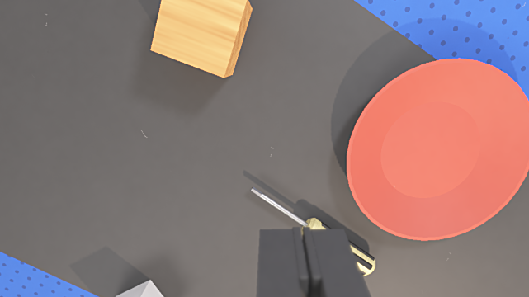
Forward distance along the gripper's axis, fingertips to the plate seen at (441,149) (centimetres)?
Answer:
20.2 centimetres.
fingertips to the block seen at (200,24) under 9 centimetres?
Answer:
Nope.
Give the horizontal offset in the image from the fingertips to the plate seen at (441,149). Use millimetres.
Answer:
142 millimetres to the right.
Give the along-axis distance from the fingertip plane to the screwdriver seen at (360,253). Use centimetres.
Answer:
18.7 centimetres.
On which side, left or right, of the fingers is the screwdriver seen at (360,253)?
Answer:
Right.
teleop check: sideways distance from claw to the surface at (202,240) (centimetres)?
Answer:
7.7 centimetres to the left.
